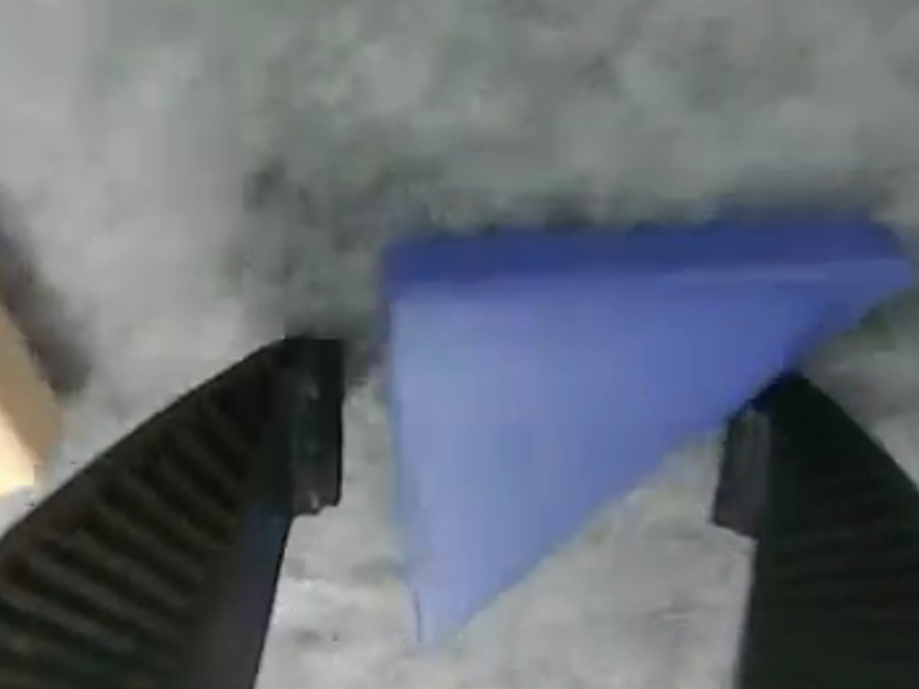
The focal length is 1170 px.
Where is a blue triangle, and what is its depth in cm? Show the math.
Position in the image: (557, 361)
Edge pixels: (501, 233), (669, 452)
Apparent size = sqrt((669 - 501)^2 + (452 - 233)^2) = 276 px
Actual size ≈ 2.7 cm
Distance = focal length * actual size / apparent size = 1170 * 2.7 / 276 = 11.4 cm
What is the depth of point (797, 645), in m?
0.084
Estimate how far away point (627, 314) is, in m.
0.102
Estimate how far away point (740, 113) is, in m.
0.101
